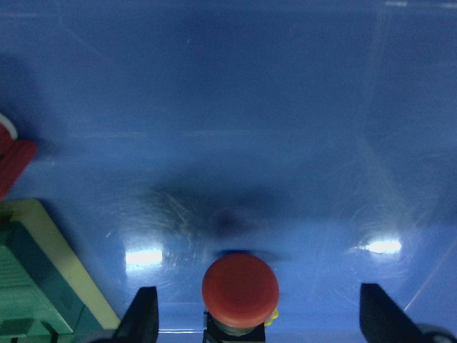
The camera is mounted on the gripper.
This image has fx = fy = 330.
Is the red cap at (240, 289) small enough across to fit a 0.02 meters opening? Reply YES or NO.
NO.
